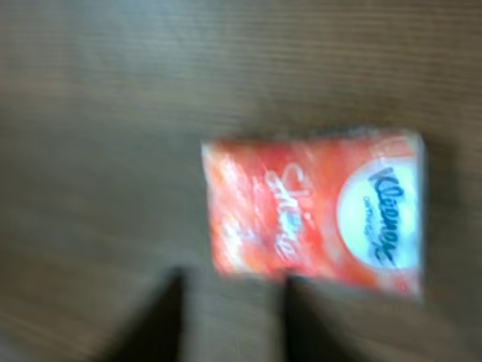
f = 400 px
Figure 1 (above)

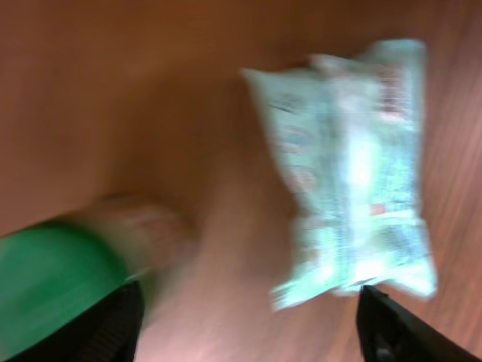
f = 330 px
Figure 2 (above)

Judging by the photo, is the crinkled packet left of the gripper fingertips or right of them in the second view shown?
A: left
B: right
B
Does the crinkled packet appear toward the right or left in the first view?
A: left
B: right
B
